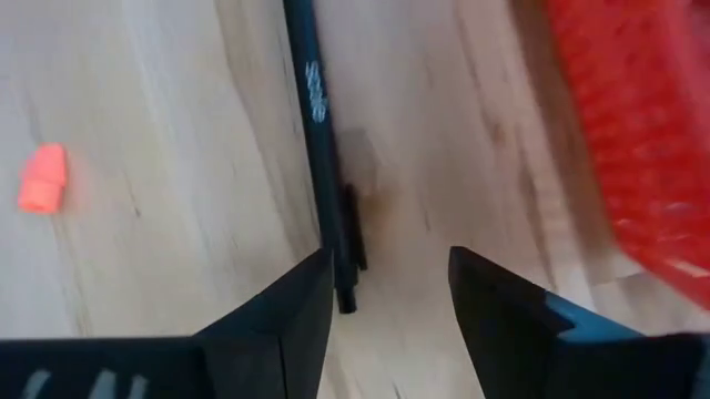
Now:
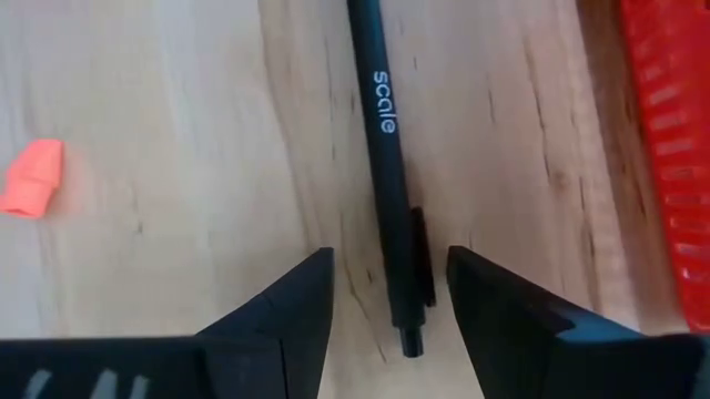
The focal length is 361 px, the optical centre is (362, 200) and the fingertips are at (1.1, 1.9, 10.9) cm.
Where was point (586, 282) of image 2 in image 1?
[529, 219]
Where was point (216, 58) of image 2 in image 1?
[187, 59]
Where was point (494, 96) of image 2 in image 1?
[429, 65]
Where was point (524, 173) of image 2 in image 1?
[463, 131]
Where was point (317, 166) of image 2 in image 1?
[283, 146]
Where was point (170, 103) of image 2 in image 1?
[151, 104]
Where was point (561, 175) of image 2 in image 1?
[498, 127]
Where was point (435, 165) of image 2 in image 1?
[380, 133]
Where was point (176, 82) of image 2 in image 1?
[155, 85]
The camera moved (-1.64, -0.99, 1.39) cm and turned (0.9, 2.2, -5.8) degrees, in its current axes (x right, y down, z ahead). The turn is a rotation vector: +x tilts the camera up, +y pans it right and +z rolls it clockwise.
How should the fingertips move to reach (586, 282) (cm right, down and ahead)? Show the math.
Match in image 1: (529, 219)
Lens distortion: small
With the camera's turn undone = (529, 219) rotated by (-0.9, -2.2, 5.8) degrees = (510, 240)
Parallax in x = 510 - 586 = -76 px
Pixels from centre = 510 - 362 = 148 px
Depth = (focal length × move right - pixels from centre × move ahead) / parallax = (361 × (-1.64) - 148 × 1.39) / (-76) = (-592.04 - 205.72) / (-76) = -797.76 / (-76) = 10.5 cm
Right of the camera = (x - centre x) × depth / focal length = (586 - 362) × 10.5 / 361 = 6.5 cm
Down from the camera = (y - centre y) × depth / focal length = (282 - 200) × 10.5 / 361 = 2.4 cm
From the fingertips = (right, down, depth) - fingertips = (6.5, 2.4, 10.5) - (1.1, 1.9, 10.9) = (5.4, 0.5, -0.4) cm
Between the fingers? no
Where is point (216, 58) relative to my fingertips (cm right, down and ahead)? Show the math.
Match in image 1: (187, 59)
Lens distortion: small
With the camera's turn undone = (187, 59) rotated by (-0.9, -2.2, 5.8) degrees = (186, 45)
Parallax in x = 186 - 216 = -30 px
Pixels from centre = 186 - 362 = -176 px
Depth = (focal length × move right - pixels from centre × move ahead) / parallax = (361 × (-1.64) - (-176) × 1.39) / (-30) = (-592.04 - (-244.64)) / (-30) = -347.4 / (-30) = 11.6 cm
Right of the camera = (x - centre x) × depth / focal length = (216 - 362) × 11.6 / 361 = -4.7 cm
Down from the camera = (y - centre y) × depth / focal length = (58 - 200) × 11.6 / 361 = -4.6 cm
From the fingertips = (right, down, depth) - fingertips = (-4.7, -4.6, 11.6) - (1.1, 1.9, 10.9) = (-5.8, -6.5, 0.7) cm
Between the fingers? no
